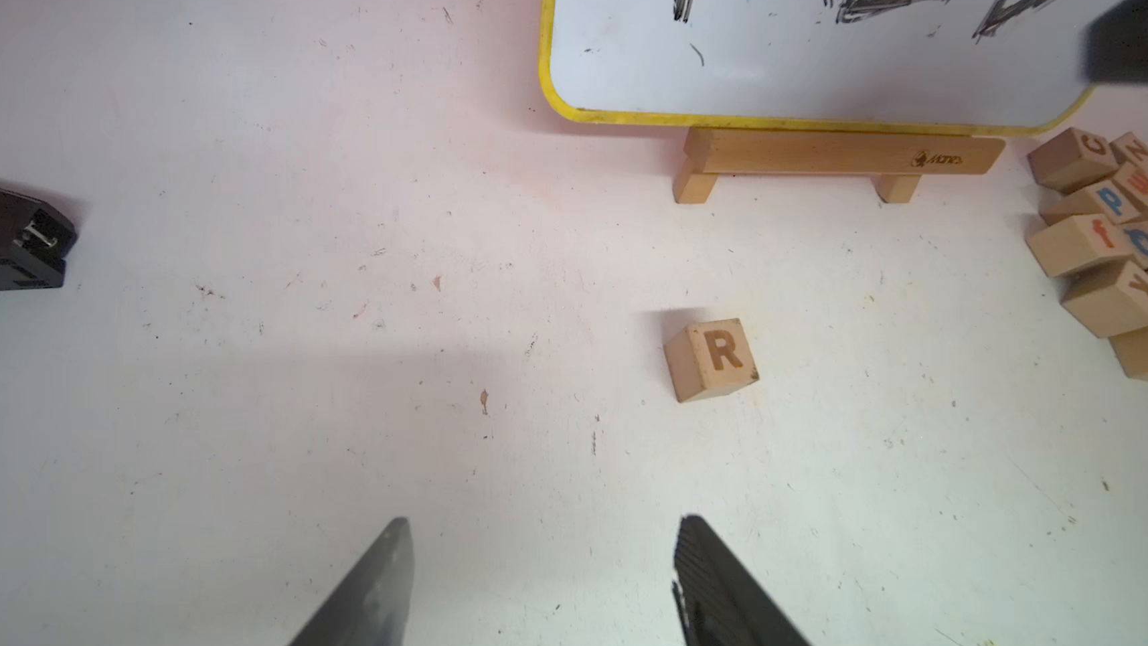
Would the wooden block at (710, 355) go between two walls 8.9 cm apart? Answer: Yes.
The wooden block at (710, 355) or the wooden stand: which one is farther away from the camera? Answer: The wooden stand.
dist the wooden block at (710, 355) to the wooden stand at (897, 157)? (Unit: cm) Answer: 16.1 cm.
